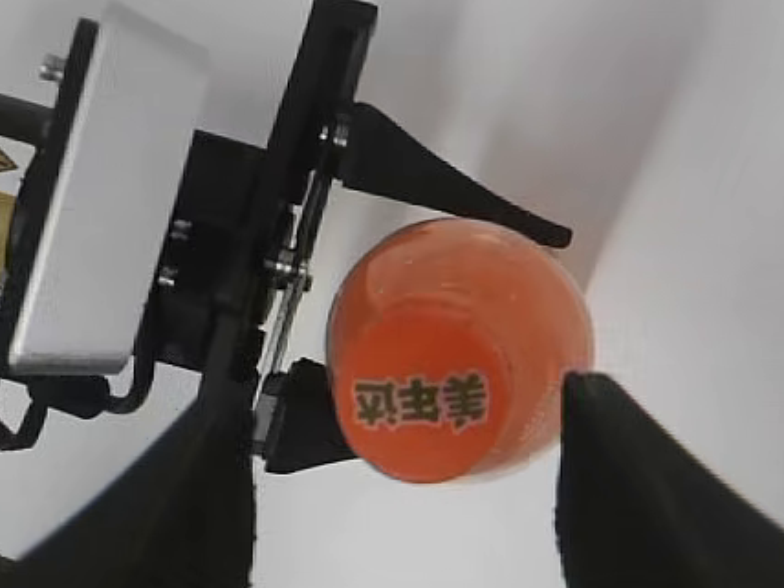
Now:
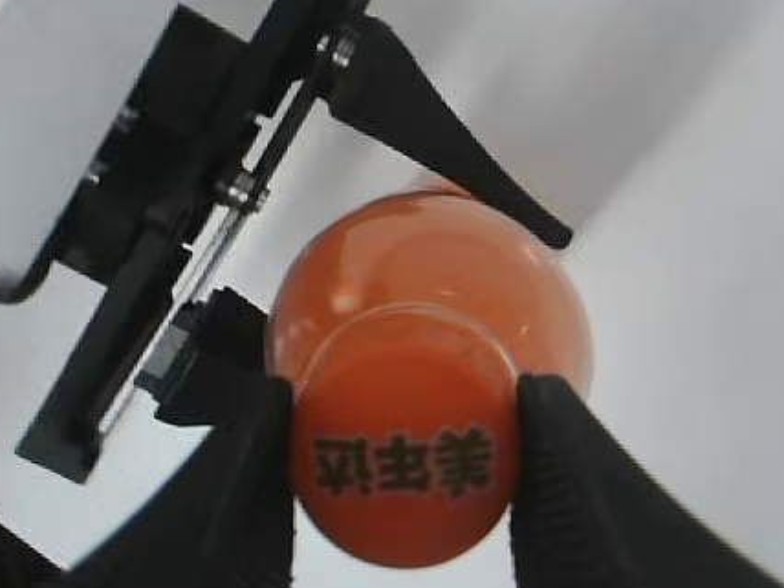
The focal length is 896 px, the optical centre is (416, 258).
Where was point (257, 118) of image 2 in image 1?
[291, 208]
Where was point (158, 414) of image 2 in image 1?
[267, 469]
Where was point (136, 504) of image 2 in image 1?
[278, 582]
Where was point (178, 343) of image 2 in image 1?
[270, 408]
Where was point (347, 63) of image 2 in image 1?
[345, 142]
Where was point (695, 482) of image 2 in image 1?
[777, 444]
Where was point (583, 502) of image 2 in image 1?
on the gripper
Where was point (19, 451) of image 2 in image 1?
hidden
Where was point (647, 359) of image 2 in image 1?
[700, 341]
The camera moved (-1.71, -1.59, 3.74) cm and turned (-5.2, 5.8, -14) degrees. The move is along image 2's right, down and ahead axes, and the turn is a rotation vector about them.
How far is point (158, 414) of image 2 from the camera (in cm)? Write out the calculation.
Same point in image 1: (267, 469)
Lens distortion: small
With the camera's turn undone = (267, 469) rotated by (5.2, -5.8, 14) degrees = (138, 336)
Parallax in y = 336 - 414 = -78 px
Pixels from centre = 336 - 258 = 78 px
Depth = (focal length × move down - pixels from centre × move ahead) / parallax = (896 × (-1.59) - 78 × 3.74) / (-78) = (-1424.64 - 291.72) / (-78) = -1716.36 / (-78) = 22.0 cm
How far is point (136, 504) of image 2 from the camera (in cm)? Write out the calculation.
Same point in image 1: (278, 582)
Lens distortion: small
With the camera's turn undone = (278, 582) rotated by (5.2, -5.8, 14) degrees = (124, 447)
Parallax in y = 447 - 504 = -57 px
Pixels from centre = 447 - 258 = 189 px
Depth = (focal length × move down - pixels from centre × move ahead) / parallax = (896 × (-1.59) - 189 × 3.74) / (-57) = (-1424.64 - 706.86) / (-57) = -2131.5 / (-57) = 37.4 cm
